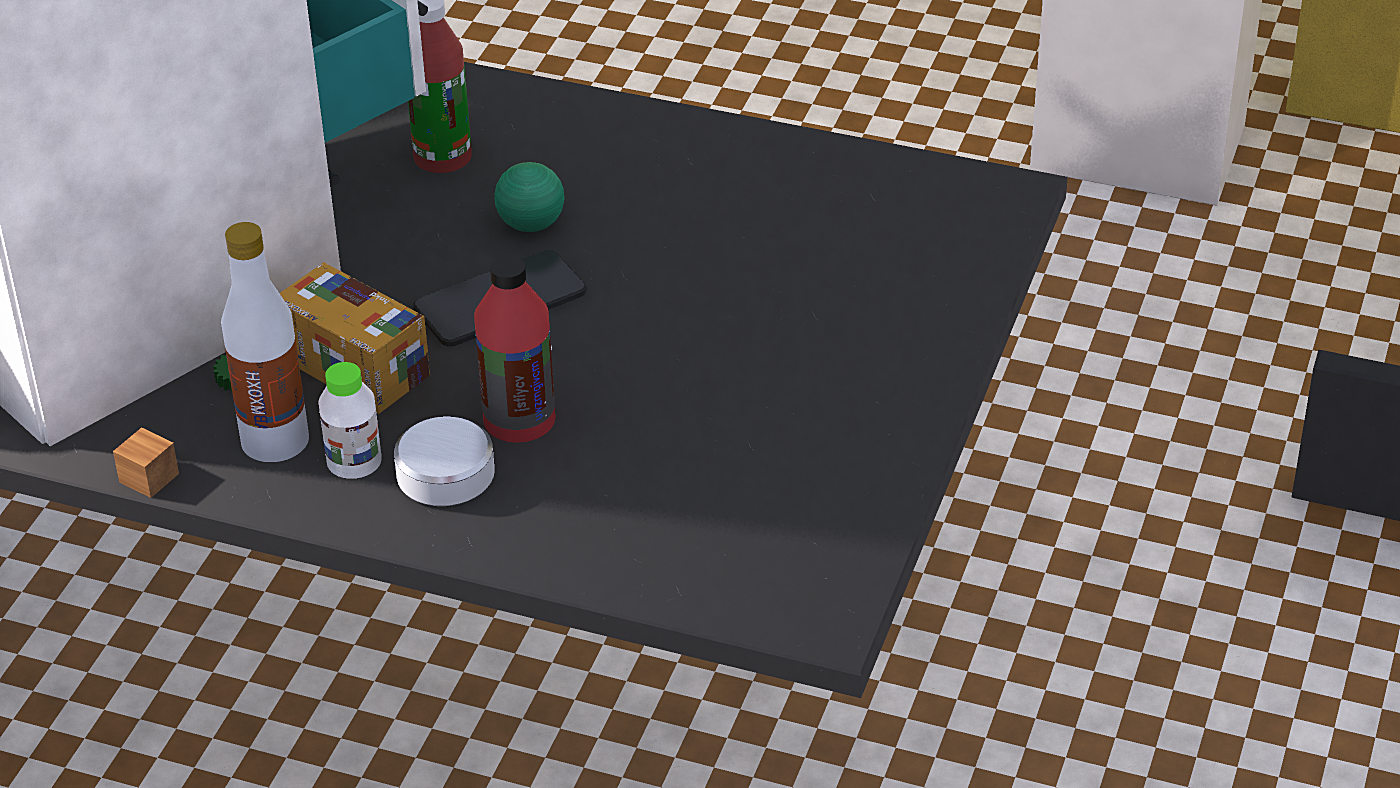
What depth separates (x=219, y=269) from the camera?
8.325 ft

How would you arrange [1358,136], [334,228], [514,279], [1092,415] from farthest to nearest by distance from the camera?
1. [1358,136]
2. [1092,415]
3. [334,228]
4. [514,279]

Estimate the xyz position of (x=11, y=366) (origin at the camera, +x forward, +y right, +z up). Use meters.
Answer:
(2.471, -0.600, 0.024)

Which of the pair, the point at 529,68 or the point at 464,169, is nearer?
the point at 464,169

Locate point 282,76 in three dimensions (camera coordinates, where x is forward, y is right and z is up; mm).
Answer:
(2474, -364, 277)

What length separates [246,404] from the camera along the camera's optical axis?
2.442 m

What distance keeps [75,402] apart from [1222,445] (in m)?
1.635

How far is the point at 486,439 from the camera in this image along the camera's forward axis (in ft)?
8.031

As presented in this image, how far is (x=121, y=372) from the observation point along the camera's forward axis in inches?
99.10

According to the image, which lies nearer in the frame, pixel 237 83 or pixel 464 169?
pixel 237 83

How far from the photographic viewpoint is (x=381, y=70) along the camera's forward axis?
2.586 meters

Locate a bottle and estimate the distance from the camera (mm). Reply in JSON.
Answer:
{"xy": [514, 355], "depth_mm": 2430}

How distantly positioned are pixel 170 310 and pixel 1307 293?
182.9cm

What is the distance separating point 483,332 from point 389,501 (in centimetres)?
16.8

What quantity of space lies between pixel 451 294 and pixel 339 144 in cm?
28.0

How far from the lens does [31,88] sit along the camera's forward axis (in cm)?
229.1

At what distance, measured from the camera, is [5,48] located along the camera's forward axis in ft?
7.392

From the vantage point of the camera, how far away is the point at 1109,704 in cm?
326.6
